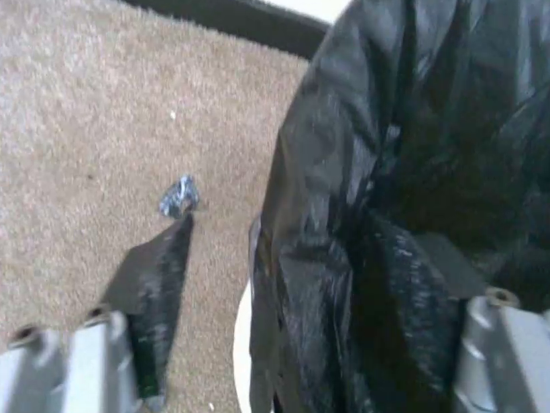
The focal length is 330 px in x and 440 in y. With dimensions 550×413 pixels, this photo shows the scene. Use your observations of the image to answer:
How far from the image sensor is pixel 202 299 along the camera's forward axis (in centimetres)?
35.2

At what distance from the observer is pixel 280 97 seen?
1.483 feet

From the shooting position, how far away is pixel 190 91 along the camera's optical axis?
415mm

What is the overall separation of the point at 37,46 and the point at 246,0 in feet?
0.858

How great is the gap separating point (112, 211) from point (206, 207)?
0.103m

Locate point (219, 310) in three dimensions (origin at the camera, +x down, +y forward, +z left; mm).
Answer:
(85, 355, 61)

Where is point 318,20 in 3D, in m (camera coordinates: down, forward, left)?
(-0.190, 0.448, -0.059)

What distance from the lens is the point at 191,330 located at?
0.340 metres

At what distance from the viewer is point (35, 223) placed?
12.52 inches

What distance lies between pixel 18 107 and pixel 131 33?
0.148 m

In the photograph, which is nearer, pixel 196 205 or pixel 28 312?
pixel 28 312

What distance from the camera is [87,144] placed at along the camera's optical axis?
0.358m

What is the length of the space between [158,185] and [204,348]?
0.147 m

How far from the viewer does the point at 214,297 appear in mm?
357

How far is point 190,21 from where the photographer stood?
1.451 feet

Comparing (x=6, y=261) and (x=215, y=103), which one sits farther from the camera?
(x=215, y=103)

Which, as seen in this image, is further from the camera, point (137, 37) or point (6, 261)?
point (137, 37)

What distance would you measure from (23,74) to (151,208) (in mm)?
193

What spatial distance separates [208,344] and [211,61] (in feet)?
0.897

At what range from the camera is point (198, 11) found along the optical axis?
1.425 feet

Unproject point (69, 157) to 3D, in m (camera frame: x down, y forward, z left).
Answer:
(-0.041, 0.348, 0.228)
